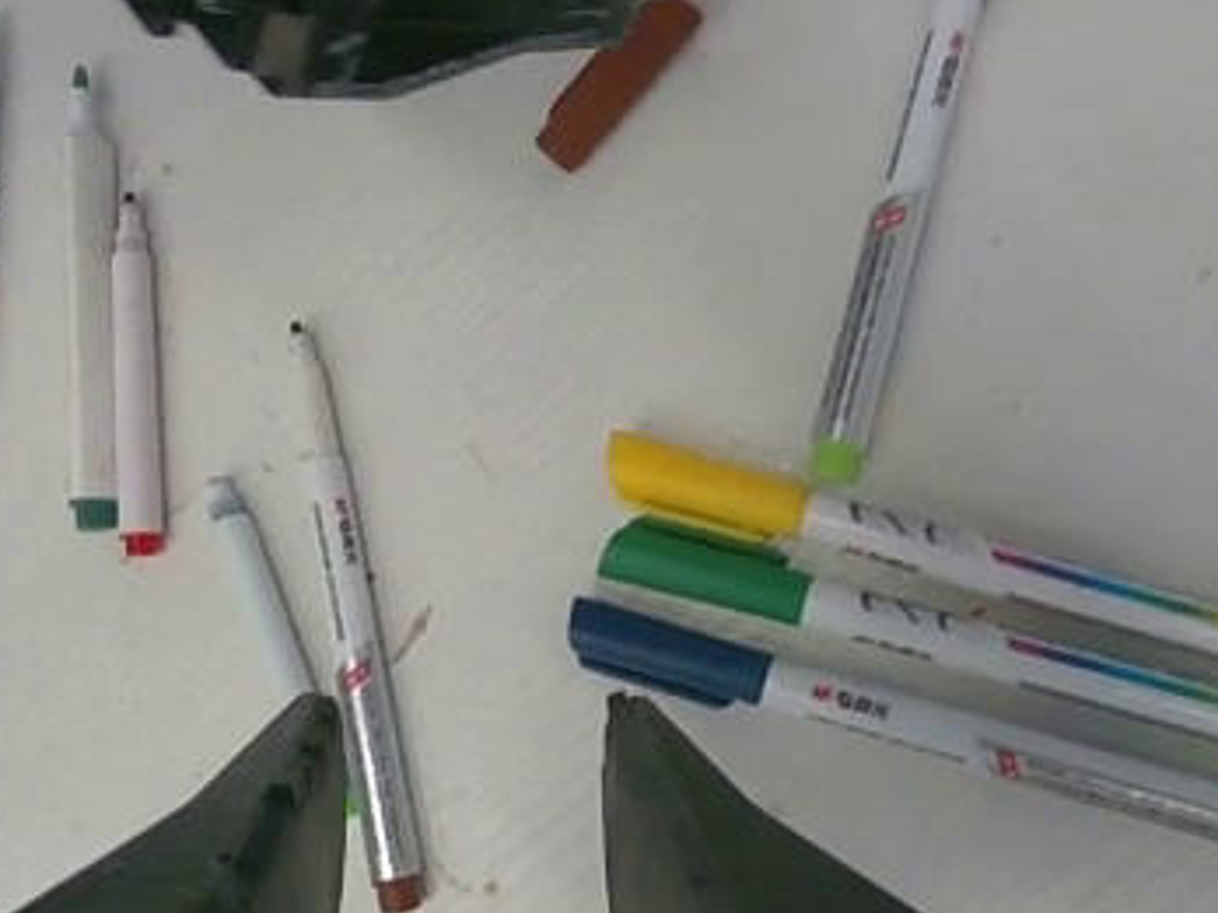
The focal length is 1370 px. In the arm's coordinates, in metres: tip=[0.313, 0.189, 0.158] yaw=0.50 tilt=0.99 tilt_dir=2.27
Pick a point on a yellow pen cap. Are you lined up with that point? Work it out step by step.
Yellow pen cap: at (680, 484)
Spot straight below the gripper: (668, 701)
Offset right in the image ≈ 0.004 m
Offset up in the image ≈ 0.043 m
Image right, in the arm's axes = (cos(yaw), sin(yaw)) = (cos(0.50), sin(0.50)) = (0.878, 0.479)
Image up, in the arm's axes = (-sin(yaw), cos(yaw)) = (-0.479, 0.878)
Move = offset right * image right + offset up * image up = 0.004 * (0.878, 0.479) + 0.043 * (-0.479, 0.878) = (-0.017, 0.040) m
New position = tip + move = (0.313, 0.189) + (-0.017, 0.040) = (0.296, 0.229) m
Distance to move = sqrt((-0.017)^2 + 0.040^2) = 0.043 m
Lined up (within 0.02 m)? 0.043 >= 0.02, so no
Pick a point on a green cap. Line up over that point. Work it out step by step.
Green cap: at (666, 557)
Spot straight below the gripper: (668, 701)
Offset right in the image ≈ 0.002 m
Offset up in the image ≈ 0.029 m
Image right, in the arm's axes = (cos(yaw), sin(yaw)) = (cos(0.50), sin(0.50)) = (0.878, 0.479)
Image up, in the arm's axes = (-sin(yaw), cos(yaw)) = (-0.479, 0.878)
Move = offset right * image right + offset up * image up = 0.002 * (0.878, 0.479) + 0.029 * (-0.479, 0.878) = (-0.012, 0.026) m
New position = tip + move = (0.313, 0.189) + (-0.012, 0.026) = (0.301, 0.215) m
Distance to move = sqrt((-0.012)^2 + 0.026^2) = 0.029 m
Lined up before moving (within 0.02 m)? 0.029 >= 0.02, so no
